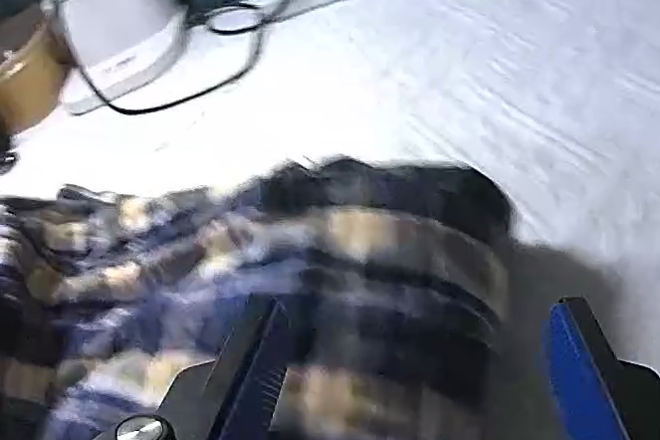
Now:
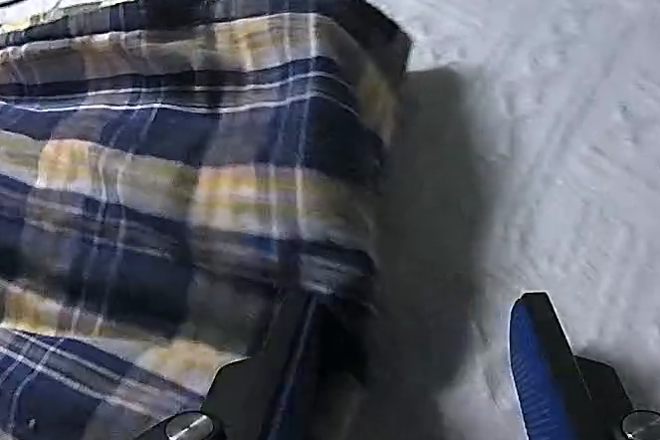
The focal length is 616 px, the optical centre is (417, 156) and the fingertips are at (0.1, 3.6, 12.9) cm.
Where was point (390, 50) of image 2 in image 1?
[500, 230]
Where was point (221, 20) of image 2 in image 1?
[336, 204]
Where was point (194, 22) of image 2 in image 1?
[309, 203]
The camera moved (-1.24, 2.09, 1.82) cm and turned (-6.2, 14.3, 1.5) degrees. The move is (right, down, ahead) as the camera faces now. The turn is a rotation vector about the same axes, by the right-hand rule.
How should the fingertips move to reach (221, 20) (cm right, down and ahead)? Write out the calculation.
Same point in image 1: (336, 204)
Lens distortion: too large to triangulate
Estimated depth ≈ 15.2 cm
Right of the camera ≈ -5.1 cm
Down from the camera ≈ -3.5 cm
From the fingertips = (right, down, depth) - fingertips = (-5.1, -3.5, 15.2) - (0.1, 3.6, 12.9) = (-5.2, -7.1, 2.3) cm
Between the fingers? no
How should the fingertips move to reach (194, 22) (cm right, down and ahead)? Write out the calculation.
Same point in image 1: (309, 203)
Lens distortion: too large to triangulate
Estimated depth ≈ 15.2 cm
Right of the camera ≈ -5.9 cm
Down from the camera ≈ -3.5 cm
From the fingertips = (right, down, depth) - fingertips = (-5.9, -3.5, 15.2) - (0.1, 3.6, 12.9) = (-6.0, -7.1, 2.3) cm
Between the fingers? no
